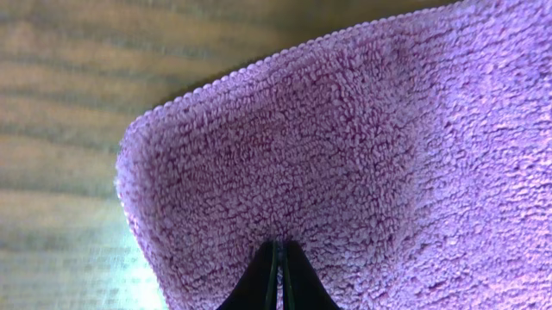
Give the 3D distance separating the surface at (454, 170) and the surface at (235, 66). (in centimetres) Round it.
about 8 centimetres
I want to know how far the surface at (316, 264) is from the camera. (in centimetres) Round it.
about 10 centimetres
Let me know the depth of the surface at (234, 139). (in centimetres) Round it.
about 9 centimetres
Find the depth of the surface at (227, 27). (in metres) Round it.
about 0.09 metres
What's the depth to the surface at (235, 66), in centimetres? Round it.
about 9 centimetres
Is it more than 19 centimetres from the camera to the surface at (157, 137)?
no
